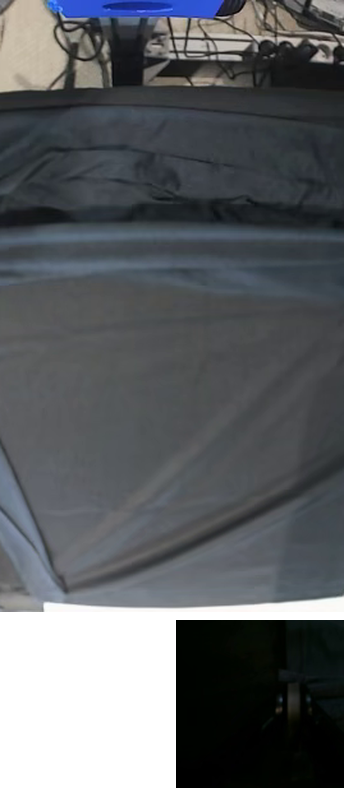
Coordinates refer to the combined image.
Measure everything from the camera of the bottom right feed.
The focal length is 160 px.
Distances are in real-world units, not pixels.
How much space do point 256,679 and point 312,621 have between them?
0.079m

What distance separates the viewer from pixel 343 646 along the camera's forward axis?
0.143 m

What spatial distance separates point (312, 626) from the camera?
0.465ft

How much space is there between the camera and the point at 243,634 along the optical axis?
16.6 cm

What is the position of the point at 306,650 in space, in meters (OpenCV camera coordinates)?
(0.043, -0.050, 0.145)

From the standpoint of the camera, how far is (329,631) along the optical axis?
14.1 centimetres

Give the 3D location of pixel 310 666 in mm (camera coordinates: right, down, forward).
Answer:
(48, -36, 148)

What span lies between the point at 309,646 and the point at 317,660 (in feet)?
0.052

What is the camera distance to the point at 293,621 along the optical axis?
0.492ft

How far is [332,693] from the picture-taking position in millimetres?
151

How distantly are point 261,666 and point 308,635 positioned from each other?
0.056 m

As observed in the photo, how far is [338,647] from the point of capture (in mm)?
143

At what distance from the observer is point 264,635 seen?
0.534ft

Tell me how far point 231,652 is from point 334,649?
104 millimetres

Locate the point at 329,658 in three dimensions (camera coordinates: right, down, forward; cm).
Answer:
(6.7, -4.4, 14.5)

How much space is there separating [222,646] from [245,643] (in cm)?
2.3

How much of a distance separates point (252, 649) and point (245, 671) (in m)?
0.024

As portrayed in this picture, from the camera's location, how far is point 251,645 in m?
0.167
